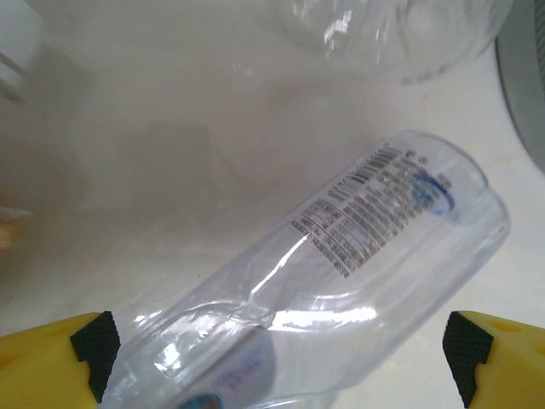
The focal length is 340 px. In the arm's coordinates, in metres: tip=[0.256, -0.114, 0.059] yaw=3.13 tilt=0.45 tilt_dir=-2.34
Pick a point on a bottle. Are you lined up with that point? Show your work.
Bottle: pixel (295, 319)
Where the gripper would land: (246, 282)
Offset right in the image ≈ 0.018 m
Offset up in the image ≈ -0.016 m
Image right, in the arm's axes = (cos(yaw), sin(yaw)) = (cos(3.13), sin(3.13)) = (-1.000, 0.012)
Image up, in the arm's axes = (-sin(yaw), cos(yaw)) = (-0.012, -1.000)
Move = offset right · image right + offset up · image up = 0.018 · (-1.000, 0.012) + (-0.016) · (-0.012, -1.000) = (-0.018, 0.016) m
Target = tip + move = (0.256, -0.114) + (-0.018, 0.016) = (0.238, -0.098) m
Length of the move = √((-0.018)² + 0.016²) = 0.024 m
Lined up (within 0.02 m)? 0.024 ≥ 0.02, so no
